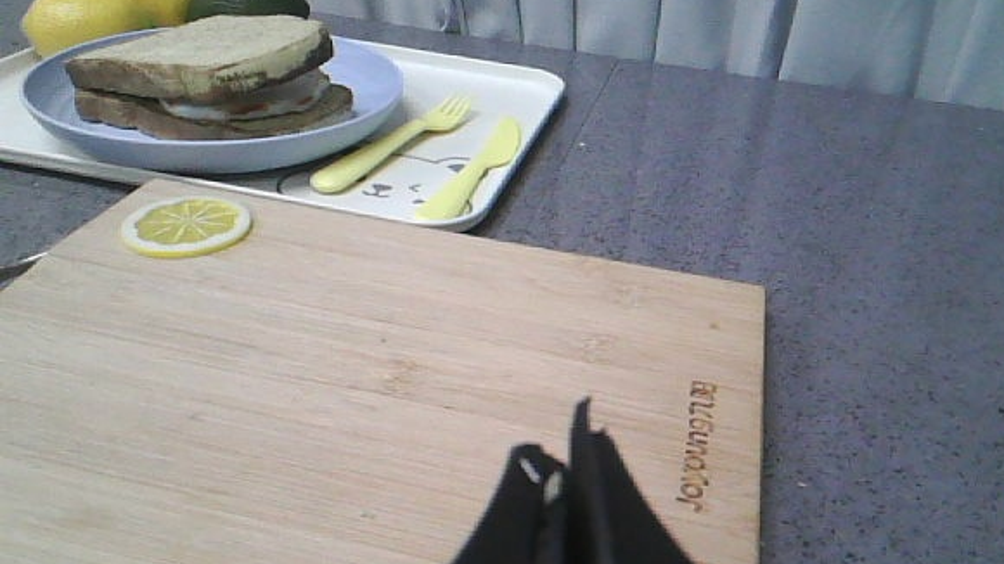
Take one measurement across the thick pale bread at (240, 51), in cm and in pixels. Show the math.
Actual size ≈ 13.3 cm
Edge pixels: (103, 91), (326, 27)
Size in the image = √((326 - 103)² + (91 - 27)²) = 232 px
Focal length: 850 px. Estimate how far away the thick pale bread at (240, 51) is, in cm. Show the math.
Depth = focal length · actual size / size in the image = 850 · 13.3 / 232 = 48.7 cm
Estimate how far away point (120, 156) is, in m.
0.47
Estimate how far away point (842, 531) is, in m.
0.31
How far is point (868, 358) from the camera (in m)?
0.40
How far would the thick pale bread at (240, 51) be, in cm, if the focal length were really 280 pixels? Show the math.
Depth = focal length · actual size / size in the image = 280 · 13.3 / 232 = 16.1 cm
